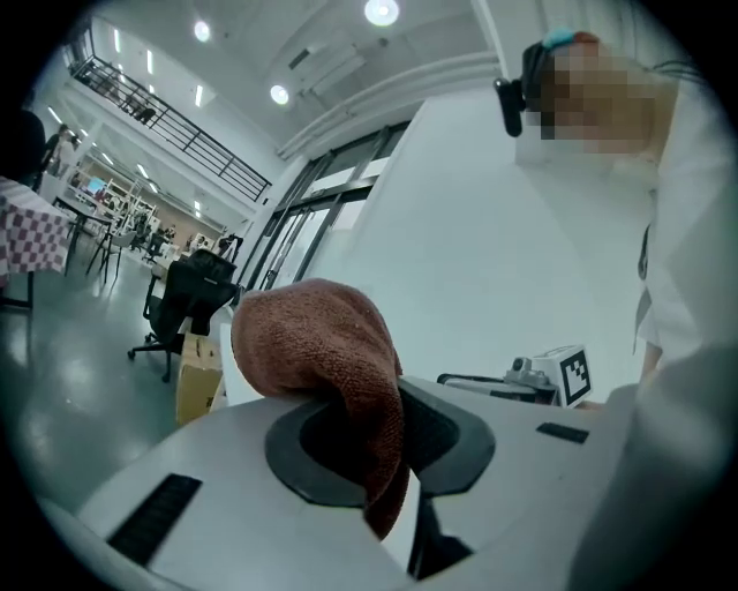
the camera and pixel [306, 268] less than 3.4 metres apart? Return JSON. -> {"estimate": true}
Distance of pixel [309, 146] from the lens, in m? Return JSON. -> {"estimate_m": 3.954}
